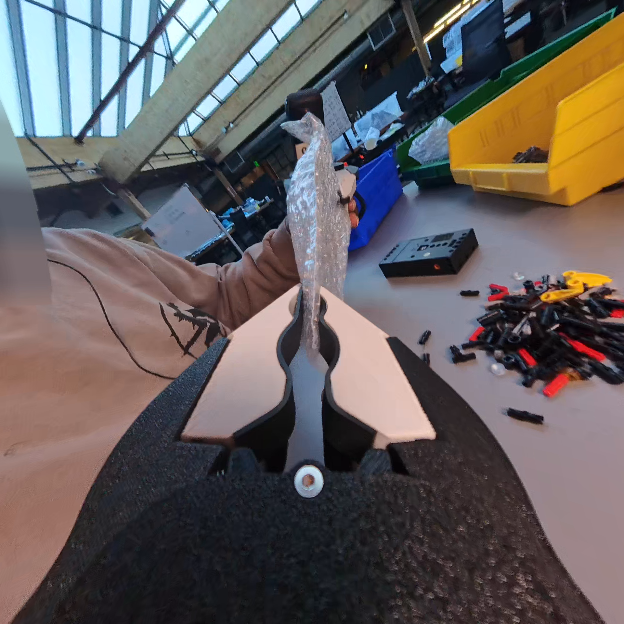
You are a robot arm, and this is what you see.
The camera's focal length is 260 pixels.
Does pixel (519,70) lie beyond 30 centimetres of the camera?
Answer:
yes
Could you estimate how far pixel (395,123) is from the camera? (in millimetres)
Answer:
About 2282 millimetres.
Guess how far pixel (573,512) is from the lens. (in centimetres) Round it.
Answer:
Estimated at 12 centimetres.
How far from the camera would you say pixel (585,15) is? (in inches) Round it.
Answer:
144 inches.
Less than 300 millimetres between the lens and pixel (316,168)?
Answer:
yes
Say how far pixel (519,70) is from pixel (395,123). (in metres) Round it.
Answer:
Roughly 2.09 metres in a straight line.
